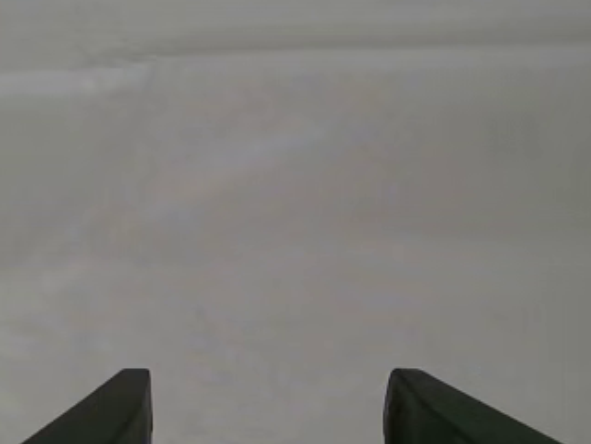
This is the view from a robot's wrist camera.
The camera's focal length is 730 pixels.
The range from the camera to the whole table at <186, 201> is 300 millimeters.
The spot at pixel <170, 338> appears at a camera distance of 283 millimeters.
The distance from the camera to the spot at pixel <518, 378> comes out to 287 millimeters.
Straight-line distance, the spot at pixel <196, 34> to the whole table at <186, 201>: 76 millimeters.
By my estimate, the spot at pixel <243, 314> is 288 millimeters from the camera.
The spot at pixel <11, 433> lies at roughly 265 millimeters from the camera.
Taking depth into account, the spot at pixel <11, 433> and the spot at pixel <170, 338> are 73 millimeters apart.
